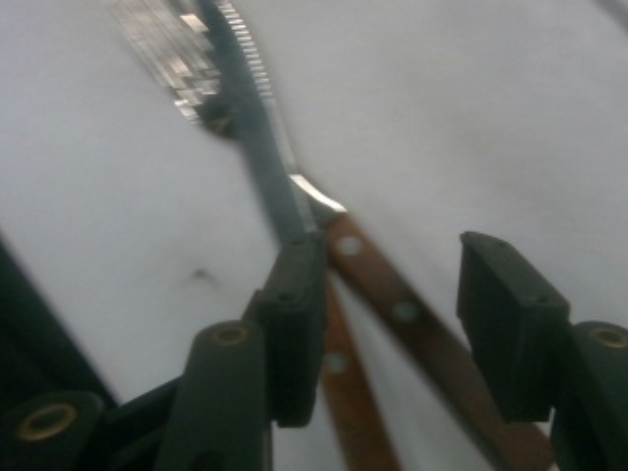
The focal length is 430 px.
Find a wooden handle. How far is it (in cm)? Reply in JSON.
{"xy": [354, 409], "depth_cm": 13.3}
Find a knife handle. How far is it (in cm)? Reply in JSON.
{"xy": [515, 446], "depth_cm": 10.7}
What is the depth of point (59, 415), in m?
0.06
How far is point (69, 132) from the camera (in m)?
0.15
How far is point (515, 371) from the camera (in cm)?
7.4
